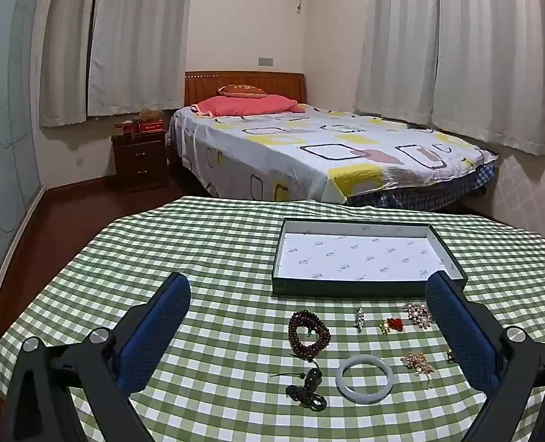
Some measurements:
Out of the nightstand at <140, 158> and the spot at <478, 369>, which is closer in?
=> The spot at <478, 369>.
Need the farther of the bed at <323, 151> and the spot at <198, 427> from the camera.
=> The bed at <323, 151>.
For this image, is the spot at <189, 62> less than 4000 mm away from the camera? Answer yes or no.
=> Yes.
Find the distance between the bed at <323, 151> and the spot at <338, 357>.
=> Approximately 83.9 cm.
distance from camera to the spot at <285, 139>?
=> Approximately 123.2 cm.
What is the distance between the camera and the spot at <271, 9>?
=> Approximately 245.8 cm.
